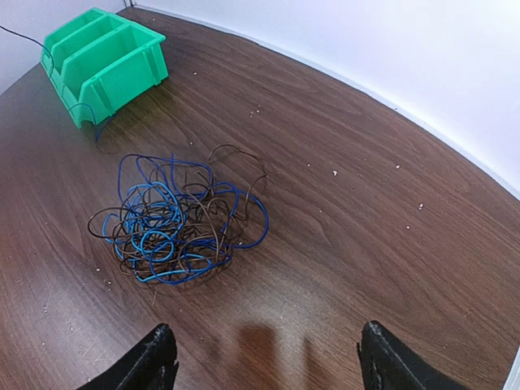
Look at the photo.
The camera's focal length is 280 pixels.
Compared with the jaws, the green bin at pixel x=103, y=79 is off to the left.
The axial distance from the jaws to the green bin is 29.2 cm.
